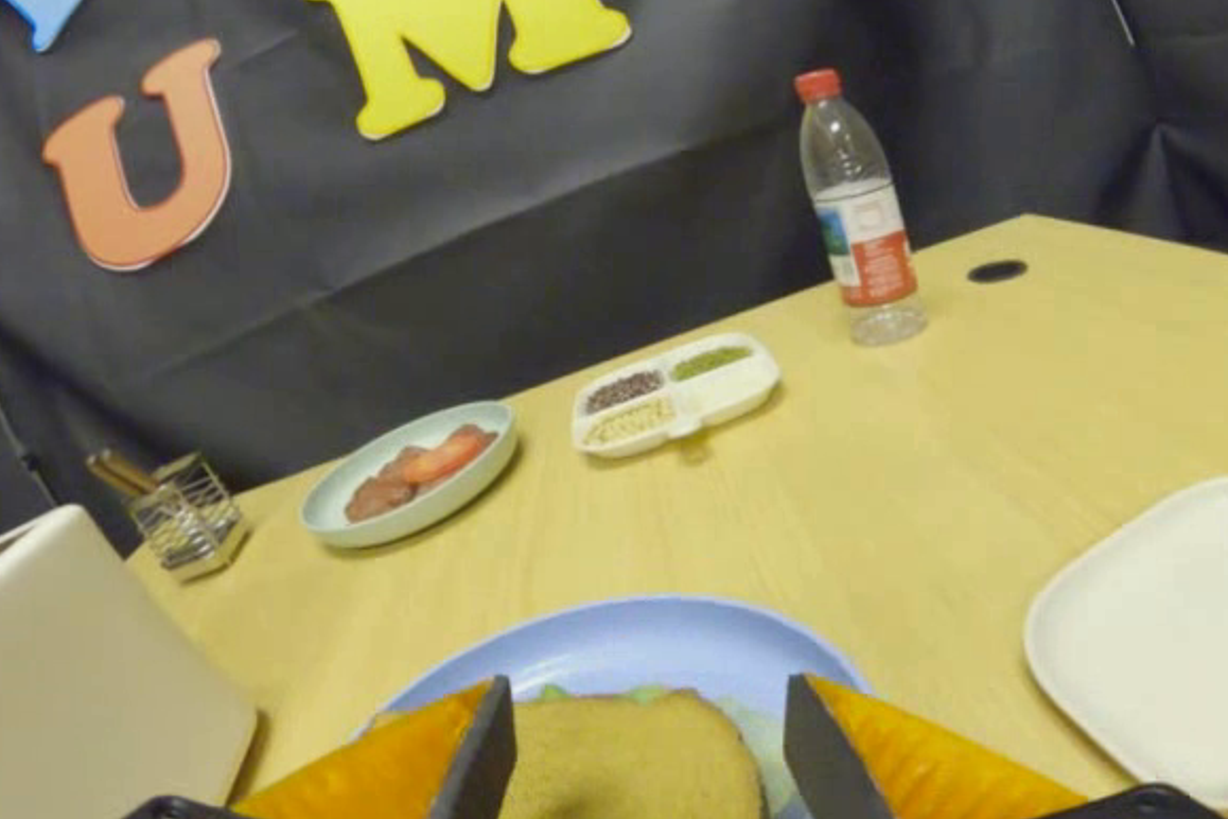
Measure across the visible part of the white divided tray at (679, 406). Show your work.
True size: about 17.0 cm
Edges: (573, 429), (773, 358)
Apparent size = sqrt((773 - 573)^2 + (429 - 358)^2) = 212 px
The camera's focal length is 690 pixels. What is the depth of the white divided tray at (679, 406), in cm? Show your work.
Distance = focal length * true size / apparent size = 690 * 17.0 / 212 = 55.3 cm
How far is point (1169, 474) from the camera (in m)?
0.252
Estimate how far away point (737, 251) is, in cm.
83.7
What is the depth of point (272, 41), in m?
0.672
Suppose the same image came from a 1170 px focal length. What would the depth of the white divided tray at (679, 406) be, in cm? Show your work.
Distance = focal length * true size / apparent size = 1170 * 17.0 / 212 = 93.8 cm
